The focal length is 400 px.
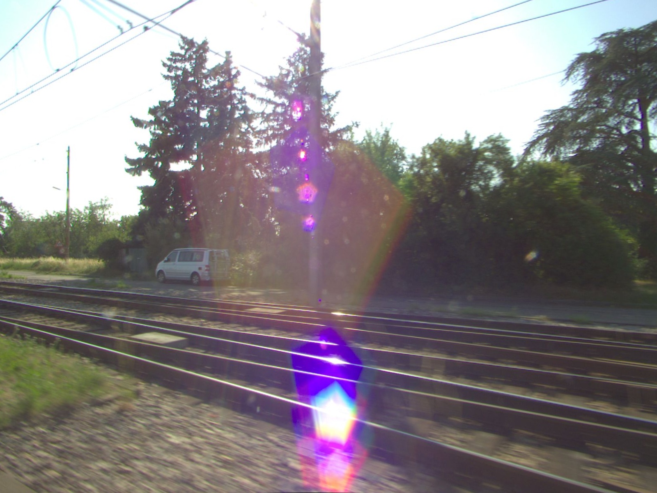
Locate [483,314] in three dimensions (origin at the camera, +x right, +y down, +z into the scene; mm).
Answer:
(3781, 1614, 10032)

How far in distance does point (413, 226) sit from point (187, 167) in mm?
23954

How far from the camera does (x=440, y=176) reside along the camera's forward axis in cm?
1761

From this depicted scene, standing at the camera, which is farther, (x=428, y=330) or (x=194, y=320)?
(x=194, y=320)

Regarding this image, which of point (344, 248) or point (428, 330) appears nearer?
point (428, 330)

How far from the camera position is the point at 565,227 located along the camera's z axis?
576 inches

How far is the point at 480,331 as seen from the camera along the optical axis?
7.72 meters

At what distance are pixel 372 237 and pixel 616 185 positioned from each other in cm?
1356

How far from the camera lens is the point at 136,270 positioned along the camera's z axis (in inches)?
1096

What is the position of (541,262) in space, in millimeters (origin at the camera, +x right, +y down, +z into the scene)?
(7975, 584, 15481)

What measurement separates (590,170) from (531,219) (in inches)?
451

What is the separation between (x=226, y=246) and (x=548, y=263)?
17.2 meters

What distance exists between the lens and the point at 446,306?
12.6 meters

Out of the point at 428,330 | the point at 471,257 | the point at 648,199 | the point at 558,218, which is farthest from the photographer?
the point at 648,199

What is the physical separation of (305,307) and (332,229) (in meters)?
8.12

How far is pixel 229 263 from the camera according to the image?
875 inches

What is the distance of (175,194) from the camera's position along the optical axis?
36060 mm

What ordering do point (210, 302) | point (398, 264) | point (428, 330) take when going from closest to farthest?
point (428, 330), point (210, 302), point (398, 264)

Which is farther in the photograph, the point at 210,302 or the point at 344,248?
the point at 344,248

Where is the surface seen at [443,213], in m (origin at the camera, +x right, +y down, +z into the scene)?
(4.51, -1.23, 16.12)

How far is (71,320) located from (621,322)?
43.6 feet

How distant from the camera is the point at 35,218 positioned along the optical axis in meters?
76.9

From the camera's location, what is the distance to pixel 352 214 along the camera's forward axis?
17.4 metres
